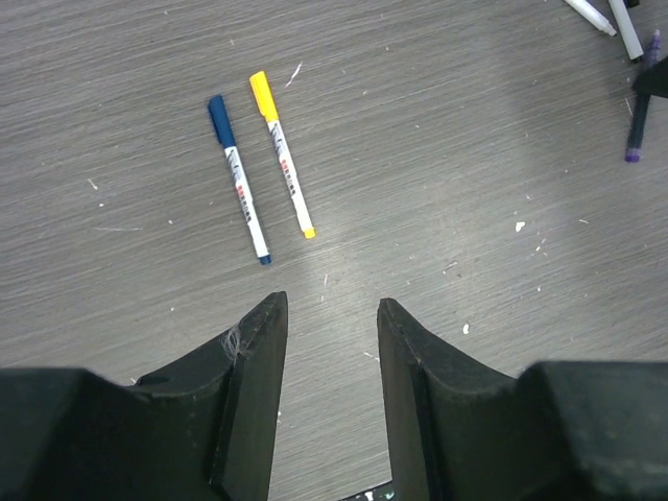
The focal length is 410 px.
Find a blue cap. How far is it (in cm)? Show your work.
Location: (216, 104)
Edges: (213, 97), (228, 146)
Apparent size = sqrt((228 - 213)**2 + (146 - 97)**2) = 51 px
True size ~ 4.0 cm
Distance = focal length * true size / apparent size = 410 * 4.0 / 51 = 32.2 cm
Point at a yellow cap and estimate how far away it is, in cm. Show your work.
Location: (258, 80)
Edges: (256, 73), (271, 120)
Apparent size = sqrt((271 - 256)**2 + (120 - 73)**2) = 49 px
True size ~ 3.8 cm
Distance = focal length * true size / apparent size = 410 * 3.8 / 49 = 31.8 cm
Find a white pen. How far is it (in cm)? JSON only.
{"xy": [597, 18], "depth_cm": 36.0}
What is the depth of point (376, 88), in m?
0.349
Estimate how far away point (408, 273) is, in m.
0.365
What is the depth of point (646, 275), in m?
0.394
